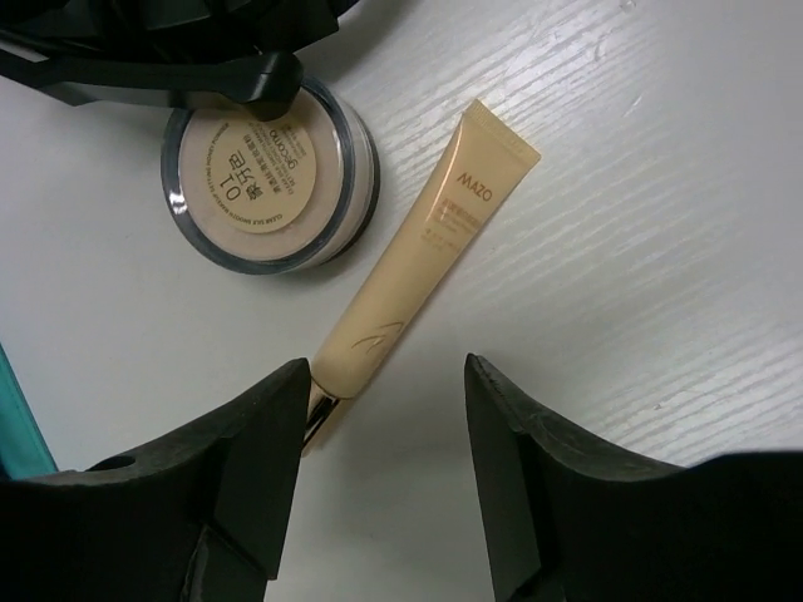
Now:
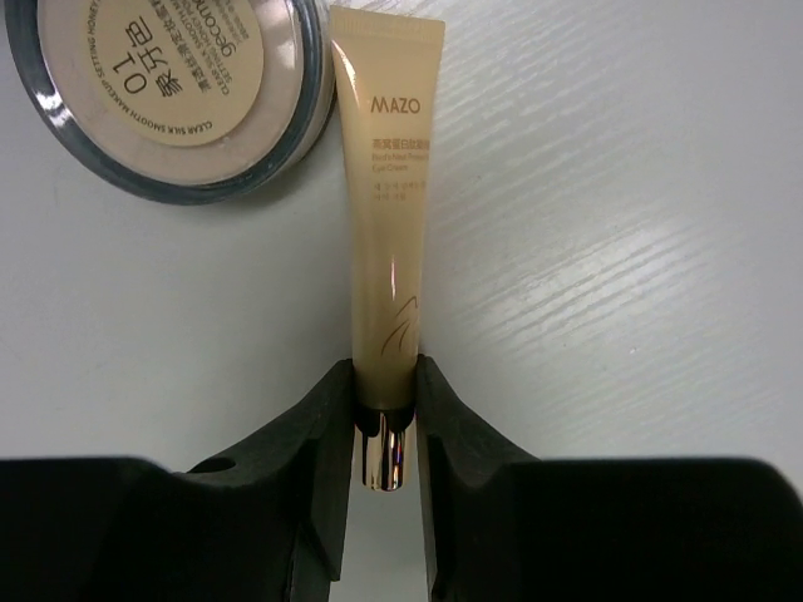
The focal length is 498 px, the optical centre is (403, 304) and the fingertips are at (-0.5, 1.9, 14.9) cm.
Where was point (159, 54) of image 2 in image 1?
[249, 172]
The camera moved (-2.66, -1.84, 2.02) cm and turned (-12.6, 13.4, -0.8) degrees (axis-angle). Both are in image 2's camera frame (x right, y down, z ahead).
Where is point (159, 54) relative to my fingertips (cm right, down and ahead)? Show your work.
Same point in image 1: (249, 172)
Lens distortion: small
Without the rotation = (249, 172) rotated by (12.6, -13.4, 0.8) degrees = (88, 17)
Parallax in x = 88 - 159 = -71 px
Pixels from centre = 88 - 403 = -315 px
Depth = (focal length * move right - pixels from centre * move ahead) / parallax = (498 * (-2.66) - (-315) * 2.02) / (-71) = (-1324.68 - (-636.3)) / (-71) = -688.38 / (-71) = 9.7 cm
Right of the camera = (x - centre x) * depth / focal length = (159 - 403) * 9.7 / 498 = -4.8 cm
Down from the camera = (y - centre y) * depth / focal length = (54 - 304) * 9.7 / 498 = -4.9 cm
From the fingertips = (right, down, depth) - fingertips = (-4.8, -4.9, 9.7) - (-0.5, 1.9, 14.9) = (-4.3, -6.8, -5.2) cm
Is that point where the fingertips would close? no
